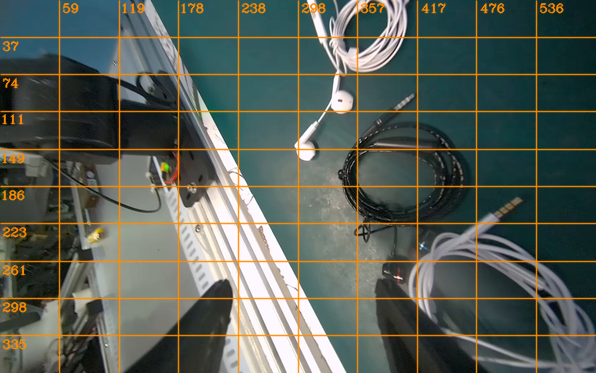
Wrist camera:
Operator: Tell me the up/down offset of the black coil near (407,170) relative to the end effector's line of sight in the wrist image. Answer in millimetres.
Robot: up 26 mm
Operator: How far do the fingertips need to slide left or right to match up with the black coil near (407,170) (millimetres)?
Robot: right 76 mm
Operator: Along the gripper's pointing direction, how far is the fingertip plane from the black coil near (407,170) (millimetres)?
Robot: 71 mm
